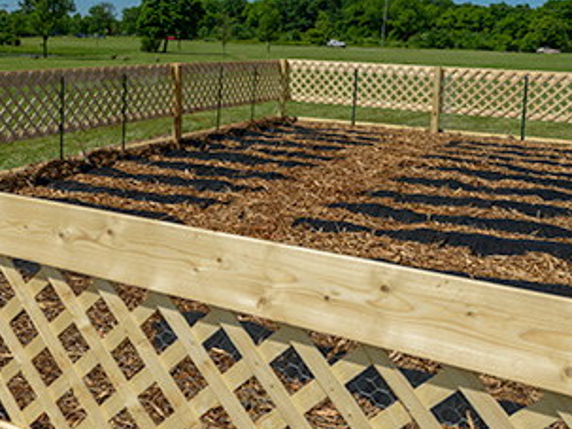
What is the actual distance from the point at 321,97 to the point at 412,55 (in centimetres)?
4498

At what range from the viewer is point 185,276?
1.90 m

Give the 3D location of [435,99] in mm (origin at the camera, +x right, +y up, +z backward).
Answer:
(2572, 2075, -14108)

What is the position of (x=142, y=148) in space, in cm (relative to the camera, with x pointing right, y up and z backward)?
(-200, 92, -1051)

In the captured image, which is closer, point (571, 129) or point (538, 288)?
point (538, 288)

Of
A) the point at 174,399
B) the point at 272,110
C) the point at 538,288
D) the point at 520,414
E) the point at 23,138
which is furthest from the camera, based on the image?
the point at 272,110

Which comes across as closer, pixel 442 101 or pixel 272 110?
pixel 442 101

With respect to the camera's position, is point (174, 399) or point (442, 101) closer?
point (174, 399)

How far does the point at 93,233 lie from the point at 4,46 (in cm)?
6258

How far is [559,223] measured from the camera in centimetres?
806

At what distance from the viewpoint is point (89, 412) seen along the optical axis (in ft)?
7.24

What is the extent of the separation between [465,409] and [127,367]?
1.61 metres

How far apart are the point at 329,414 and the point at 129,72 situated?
7486mm

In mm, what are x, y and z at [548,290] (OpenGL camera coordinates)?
(1805, -502, -5950)

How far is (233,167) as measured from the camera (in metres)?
9.82

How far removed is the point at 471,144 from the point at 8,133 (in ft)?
25.2

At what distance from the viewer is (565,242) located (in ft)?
24.0

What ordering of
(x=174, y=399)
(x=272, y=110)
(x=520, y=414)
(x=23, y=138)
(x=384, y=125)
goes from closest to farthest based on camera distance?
1. (x=520, y=414)
2. (x=174, y=399)
3. (x=23, y=138)
4. (x=384, y=125)
5. (x=272, y=110)

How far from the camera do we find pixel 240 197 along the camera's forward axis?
8.12 metres

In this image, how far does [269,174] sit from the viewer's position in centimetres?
949

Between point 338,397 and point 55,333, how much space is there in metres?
0.89

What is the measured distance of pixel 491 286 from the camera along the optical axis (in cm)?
159

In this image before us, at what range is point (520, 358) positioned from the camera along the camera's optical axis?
162 centimetres
